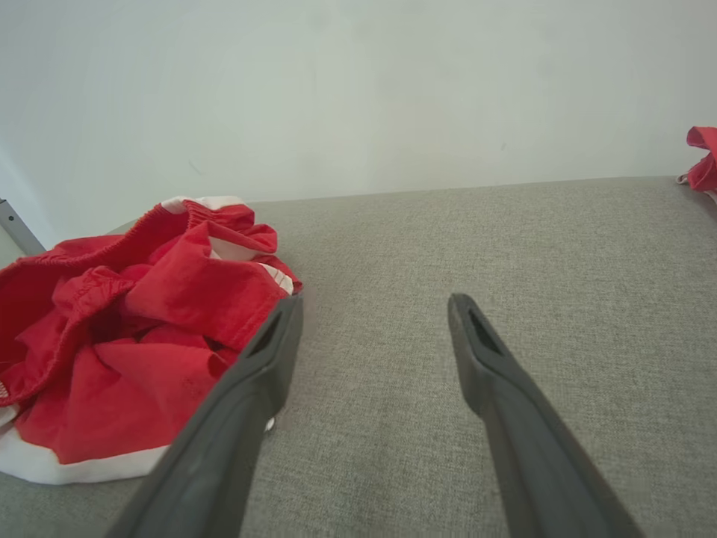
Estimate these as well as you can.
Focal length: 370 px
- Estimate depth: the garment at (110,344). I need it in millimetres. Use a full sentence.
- The camera is separated from the garment at (110,344) by 217mm.
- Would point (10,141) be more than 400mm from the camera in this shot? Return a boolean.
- true
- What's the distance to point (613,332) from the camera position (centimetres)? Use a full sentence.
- Relative to the camera, point (613,332) sits at a depth of 17.8cm.
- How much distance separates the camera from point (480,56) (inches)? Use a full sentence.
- The estimated depth of point (480,56) from the camera is 17.4in.
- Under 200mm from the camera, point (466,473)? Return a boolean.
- true
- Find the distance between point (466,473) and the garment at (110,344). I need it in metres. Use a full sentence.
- Point (466,473) and the garment at (110,344) are 0.202m apart.
